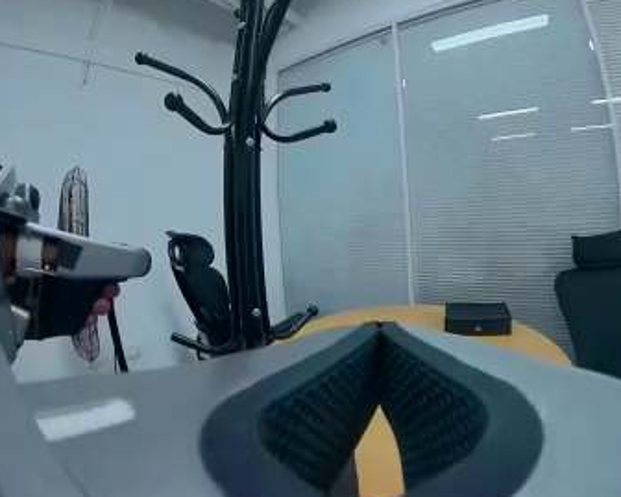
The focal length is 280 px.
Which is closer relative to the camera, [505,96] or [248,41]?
[248,41]

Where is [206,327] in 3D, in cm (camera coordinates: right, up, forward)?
(-54.1, -41.5, 148.1)

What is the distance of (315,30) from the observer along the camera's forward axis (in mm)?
1717

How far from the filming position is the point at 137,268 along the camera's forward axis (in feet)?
0.753

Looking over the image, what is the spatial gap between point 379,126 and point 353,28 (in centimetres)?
76.5

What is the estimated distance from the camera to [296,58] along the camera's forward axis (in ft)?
6.071

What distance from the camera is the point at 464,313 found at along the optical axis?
3.064ft

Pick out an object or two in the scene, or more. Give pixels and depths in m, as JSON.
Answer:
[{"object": "coat rack", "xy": [241, 187], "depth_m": 0.388}]

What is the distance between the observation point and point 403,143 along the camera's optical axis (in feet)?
4.561

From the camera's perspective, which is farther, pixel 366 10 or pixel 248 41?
pixel 366 10

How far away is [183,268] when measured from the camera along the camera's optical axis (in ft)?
4.477

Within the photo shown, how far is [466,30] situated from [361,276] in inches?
61.07

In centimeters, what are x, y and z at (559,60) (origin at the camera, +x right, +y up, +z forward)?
(110.3, 82.5, 75.7)

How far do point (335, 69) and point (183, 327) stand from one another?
203.4cm

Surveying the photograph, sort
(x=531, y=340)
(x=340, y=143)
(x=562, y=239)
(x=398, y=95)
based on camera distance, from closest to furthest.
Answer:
(x=531, y=340)
(x=562, y=239)
(x=398, y=95)
(x=340, y=143)

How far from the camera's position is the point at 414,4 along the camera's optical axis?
1178 mm

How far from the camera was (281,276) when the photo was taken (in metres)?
2.233

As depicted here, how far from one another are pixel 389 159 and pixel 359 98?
0.457 meters
